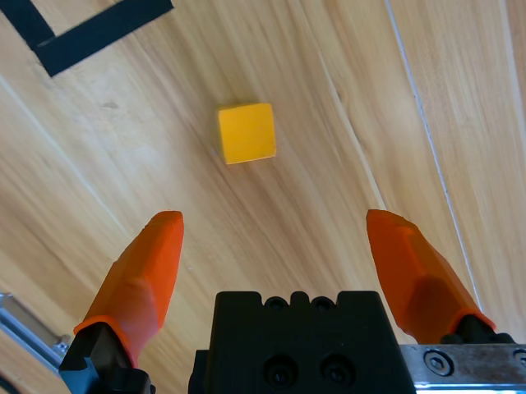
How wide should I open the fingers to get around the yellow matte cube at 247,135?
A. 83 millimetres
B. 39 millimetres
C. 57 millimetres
B

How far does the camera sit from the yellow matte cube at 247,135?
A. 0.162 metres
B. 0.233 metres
B

